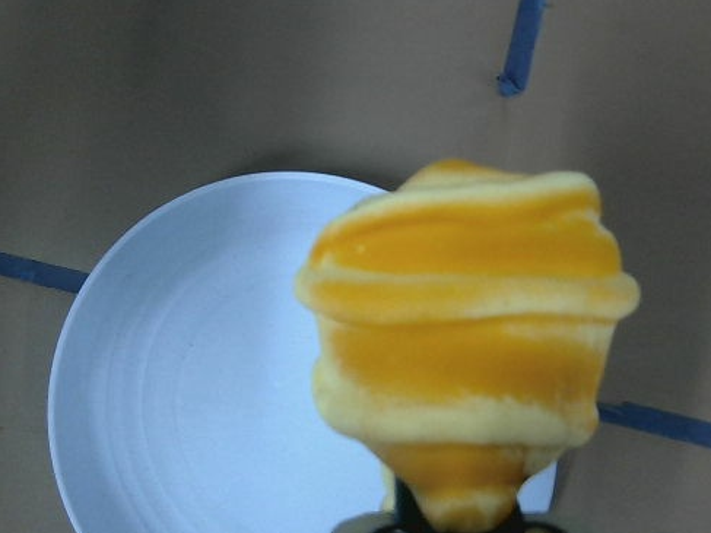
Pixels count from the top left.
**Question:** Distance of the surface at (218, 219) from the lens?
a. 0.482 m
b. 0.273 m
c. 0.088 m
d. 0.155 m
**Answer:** b

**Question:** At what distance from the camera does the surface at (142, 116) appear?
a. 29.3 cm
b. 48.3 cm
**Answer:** a

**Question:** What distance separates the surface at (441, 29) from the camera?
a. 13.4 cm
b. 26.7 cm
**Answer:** b

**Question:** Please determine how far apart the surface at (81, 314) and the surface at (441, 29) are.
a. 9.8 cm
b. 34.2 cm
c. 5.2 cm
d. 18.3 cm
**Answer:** d

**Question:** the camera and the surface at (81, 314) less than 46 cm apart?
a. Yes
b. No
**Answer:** a

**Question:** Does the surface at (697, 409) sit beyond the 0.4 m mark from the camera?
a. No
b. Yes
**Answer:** a

